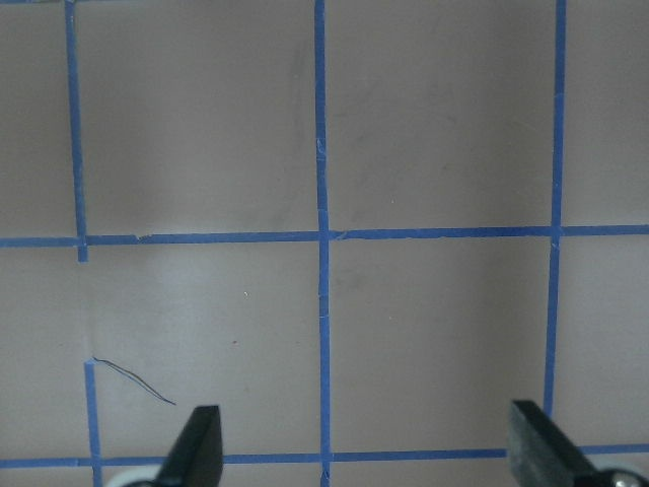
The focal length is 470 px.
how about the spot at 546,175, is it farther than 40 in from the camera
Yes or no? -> no
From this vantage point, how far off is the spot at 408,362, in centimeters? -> 49.6 cm
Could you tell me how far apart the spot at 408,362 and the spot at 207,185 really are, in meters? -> 0.278 m
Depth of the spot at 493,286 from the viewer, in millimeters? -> 488 mm
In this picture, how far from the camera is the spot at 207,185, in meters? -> 0.473 m
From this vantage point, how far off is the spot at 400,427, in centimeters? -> 50.4 cm
